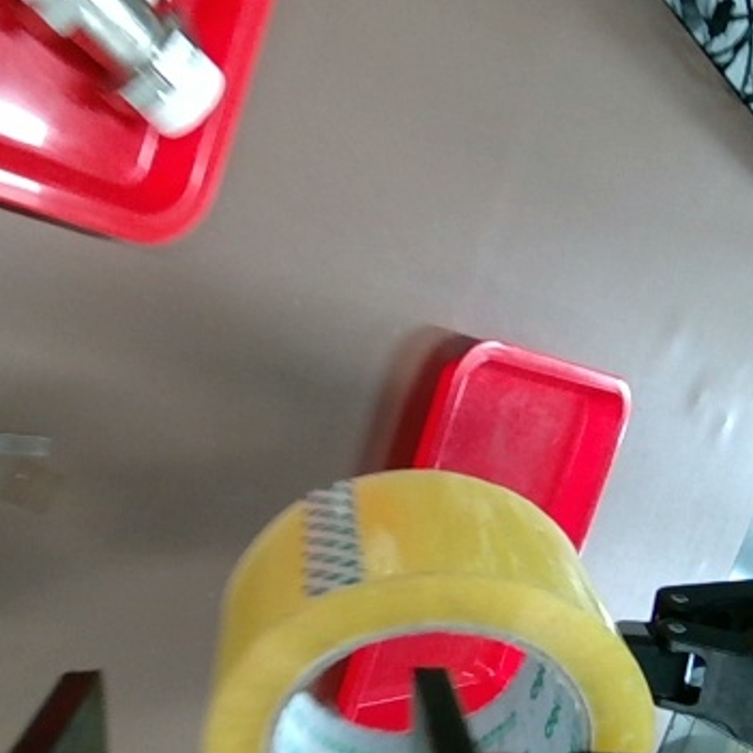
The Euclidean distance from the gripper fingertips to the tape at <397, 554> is 9 cm.
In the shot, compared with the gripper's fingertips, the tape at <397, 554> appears higher.
